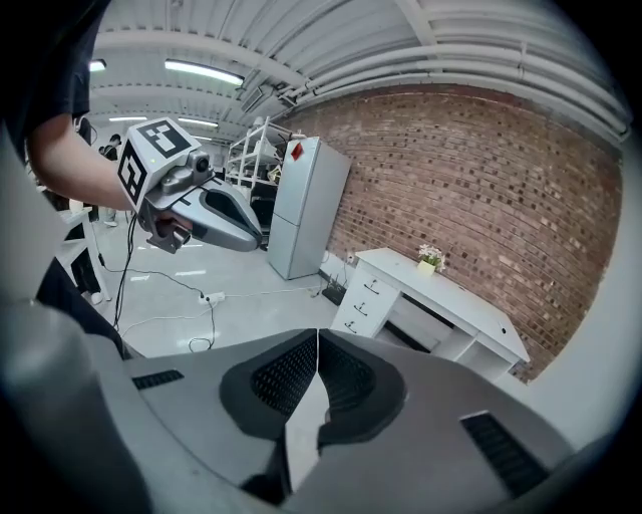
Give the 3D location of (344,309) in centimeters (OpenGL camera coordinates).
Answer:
(20.2, -42.7, -117.3)

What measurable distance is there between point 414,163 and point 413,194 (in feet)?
1.021

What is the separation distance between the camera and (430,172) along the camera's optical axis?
1081 mm

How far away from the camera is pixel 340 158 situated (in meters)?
1.465

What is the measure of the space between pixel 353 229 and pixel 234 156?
15.463ft

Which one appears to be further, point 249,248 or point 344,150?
point 344,150

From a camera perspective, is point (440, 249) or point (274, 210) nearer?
point (440, 249)

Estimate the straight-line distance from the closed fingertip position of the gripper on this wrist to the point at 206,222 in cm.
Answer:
14.7

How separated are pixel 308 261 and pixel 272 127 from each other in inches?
84.57

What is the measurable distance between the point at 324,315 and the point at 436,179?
165.1 centimetres

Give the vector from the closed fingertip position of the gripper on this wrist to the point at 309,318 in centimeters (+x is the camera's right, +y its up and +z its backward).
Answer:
(-8.6, -52.8, -125.2)

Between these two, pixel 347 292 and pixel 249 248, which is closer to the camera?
pixel 249 248

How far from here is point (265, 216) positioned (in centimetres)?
246.7

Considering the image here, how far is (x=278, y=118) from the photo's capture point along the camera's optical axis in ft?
8.975

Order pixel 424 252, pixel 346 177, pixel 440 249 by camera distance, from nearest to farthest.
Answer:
pixel 424 252 < pixel 440 249 < pixel 346 177

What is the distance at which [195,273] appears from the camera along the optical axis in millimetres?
1385

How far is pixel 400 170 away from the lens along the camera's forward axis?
127.7cm

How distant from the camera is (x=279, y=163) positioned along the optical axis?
2558mm

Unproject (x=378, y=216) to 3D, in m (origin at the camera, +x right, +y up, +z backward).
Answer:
(0.624, 0.424, -1.511)

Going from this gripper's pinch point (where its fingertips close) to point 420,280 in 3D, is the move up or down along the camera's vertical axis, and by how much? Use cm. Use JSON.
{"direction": "down", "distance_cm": 10.2}

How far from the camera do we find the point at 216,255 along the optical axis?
182.3 centimetres

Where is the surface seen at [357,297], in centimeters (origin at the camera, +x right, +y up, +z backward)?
(28.1, -30.3, -107.9)

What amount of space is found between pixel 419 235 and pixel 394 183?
22.66 inches

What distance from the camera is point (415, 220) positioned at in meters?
1.247

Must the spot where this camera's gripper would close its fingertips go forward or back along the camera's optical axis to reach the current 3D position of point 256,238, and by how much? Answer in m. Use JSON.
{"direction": "forward", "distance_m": 0.068}

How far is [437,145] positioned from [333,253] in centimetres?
166.6

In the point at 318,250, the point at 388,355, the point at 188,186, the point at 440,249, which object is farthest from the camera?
the point at 318,250
